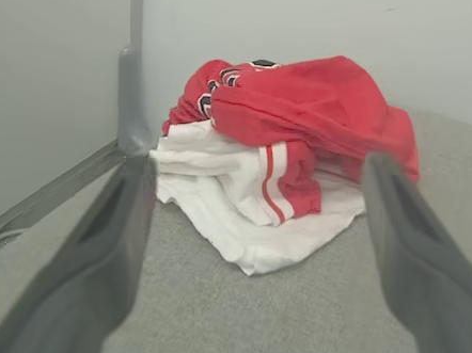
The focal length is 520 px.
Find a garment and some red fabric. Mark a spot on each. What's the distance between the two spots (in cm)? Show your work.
Garment: at (216, 182), depth ≈ 36.2 cm
Red fabric: at (310, 105), depth ≈ 33.9 cm
Difference across the image ≈ 8.2 cm
Depth difference = 36.2 - 33.9 = 2.3 cm
Straight-line distance = √(difference across the image² + depth difference²) = √(8.2² + 2.3²) = 8.5 cm
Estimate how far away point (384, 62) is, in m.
0.71
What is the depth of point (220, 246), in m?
0.31
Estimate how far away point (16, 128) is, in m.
0.75
